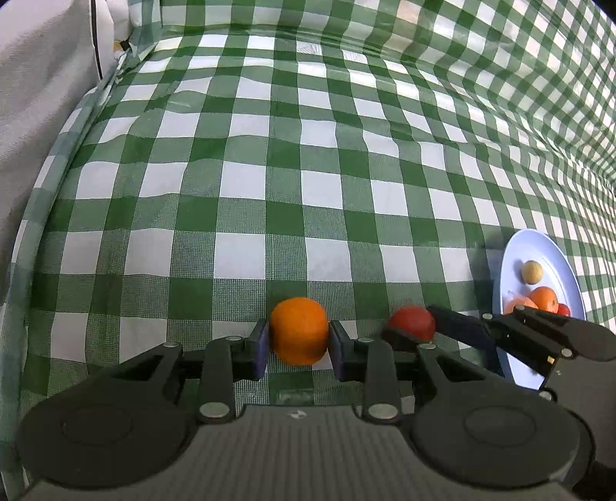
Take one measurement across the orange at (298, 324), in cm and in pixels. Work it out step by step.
Real size ≈ 3.5 cm
Edges: (298, 297), (300, 364)
Size in the image = √((300 − 298)² + (364 − 297)²) = 67 px
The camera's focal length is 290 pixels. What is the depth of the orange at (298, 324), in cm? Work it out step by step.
Depth = focal length × real size / size in the image = 290 × 3.5 / 67 = 15.1 cm
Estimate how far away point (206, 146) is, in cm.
20.9
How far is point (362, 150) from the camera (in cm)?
24.5
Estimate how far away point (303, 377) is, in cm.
16.7
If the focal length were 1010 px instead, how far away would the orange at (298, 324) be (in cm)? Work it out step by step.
Depth = focal length × real size / size in the image = 1010 × 3.5 / 67 = 52.8 cm
